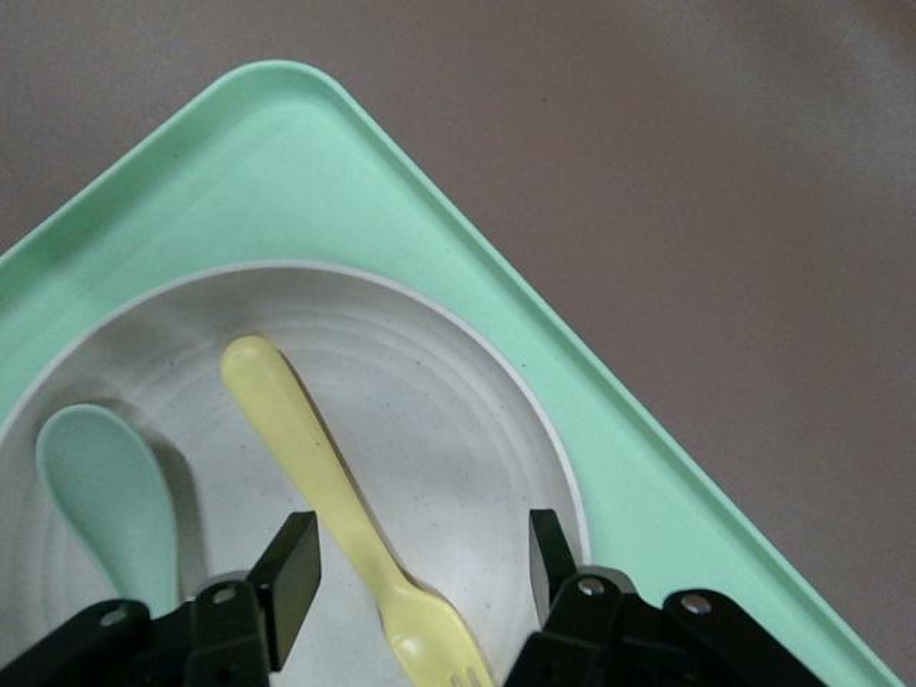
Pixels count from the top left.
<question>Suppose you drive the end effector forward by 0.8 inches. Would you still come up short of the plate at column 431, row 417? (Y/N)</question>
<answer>Y</answer>
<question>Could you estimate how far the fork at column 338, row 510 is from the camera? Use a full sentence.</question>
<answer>Looking through the camera, the fork at column 338, row 510 is about 7.7 inches away.</answer>
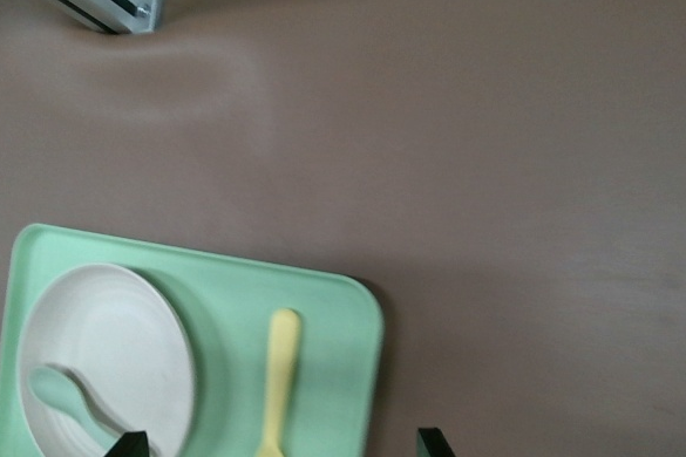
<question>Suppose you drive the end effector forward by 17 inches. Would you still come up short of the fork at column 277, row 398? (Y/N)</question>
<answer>N</answer>
